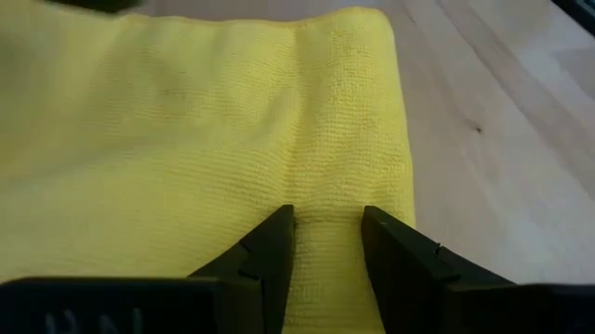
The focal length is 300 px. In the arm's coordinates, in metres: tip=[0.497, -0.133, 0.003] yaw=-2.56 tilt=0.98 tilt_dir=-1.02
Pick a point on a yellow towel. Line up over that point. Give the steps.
Yellow towel: pixel (326, 199)
Going straight down, the gripper lands at: (328, 222)
Gap right in the picture ≈ -0.001 m
Gap up in the picture ≈ 0.006 m
Picture right, in the arm's axes = (cos(yaw), sin(yaw)) = (cos(-2.56), sin(-2.56)) = (-0.836, -0.549)
Picture up, in the arm's axes = (-sin(yaw), cos(yaw)) = (0.549, -0.836)
Move = gap right × picture right + gap up × picture up = -0.001 × (-0.836, -0.549) + 0.006 × (0.549, -0.836) = (0.004, -0.004) m
New position = tip + move = (0.497, -0.133) + (0.004, -0.004) = (0.501, -0.137) m
Length of the move = √(0.004² + (-0.004)²) = 0.006 m
Lined up to begin with (within 0.02 m)? 0.006 < 0.02, so yes
